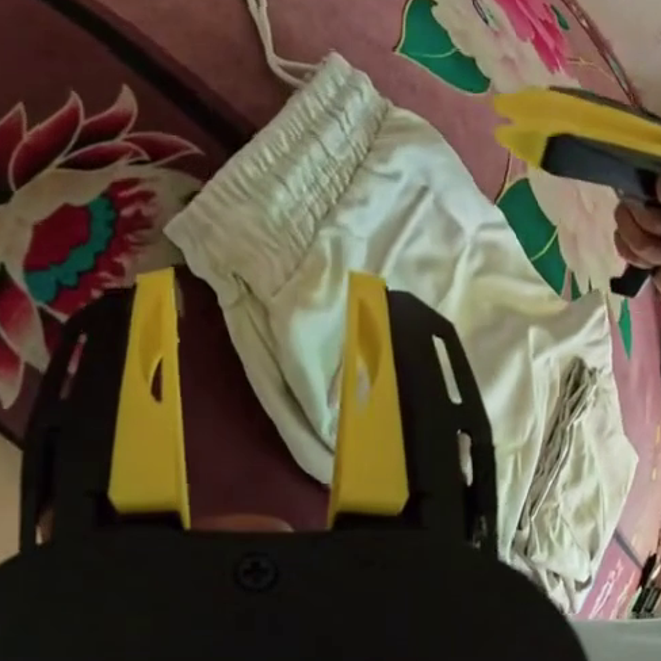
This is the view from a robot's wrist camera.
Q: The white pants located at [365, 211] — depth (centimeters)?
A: around 20.7 centimeters
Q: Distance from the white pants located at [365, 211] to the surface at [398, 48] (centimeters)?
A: around 22.1 centimeters
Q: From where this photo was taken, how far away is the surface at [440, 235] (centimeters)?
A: around 25.4 centimeters
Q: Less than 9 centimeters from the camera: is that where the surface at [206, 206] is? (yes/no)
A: no
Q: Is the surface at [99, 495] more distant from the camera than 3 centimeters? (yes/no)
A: yes
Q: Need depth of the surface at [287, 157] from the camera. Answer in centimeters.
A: around 17.5 centimeters
